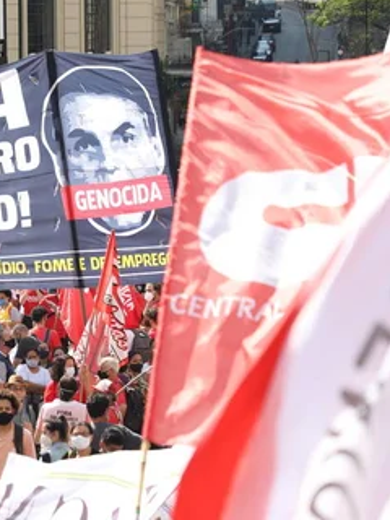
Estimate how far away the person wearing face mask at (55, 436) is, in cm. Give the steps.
Endpoints: (54, 416), (54, 461)
Real size ≈ 23.9 cm
Apparent size = 461 − 416 = 45 px
Focal length ≈ 3240 px
Distance from the camera = focal length × real size ÷ apparent size = 3240 × 23.9 ÷ 45 = 1720.8 cm
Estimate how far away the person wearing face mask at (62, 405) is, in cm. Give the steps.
Endpoints: (35, 434), (87, 411)
Real size ≈ 32.4 cm
Apparent size = √((87 − 35)² + (434 − 411)²) = 57 px
Distance from the camera = focal length × real size ÷ apparent size = 3240 × 32.4 ÷ 57 = 1841.7 cm
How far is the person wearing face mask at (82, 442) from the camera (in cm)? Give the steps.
Endpoints: (81, 422), (81, 457)
Real size ≈ 18.2 cm
Apparent size = 457 − 422 = 35 px
Distance from the camera = focal length × real size ÷ apparent size = 3240 × 18.2 ÷ 35 = 1684.8 cm
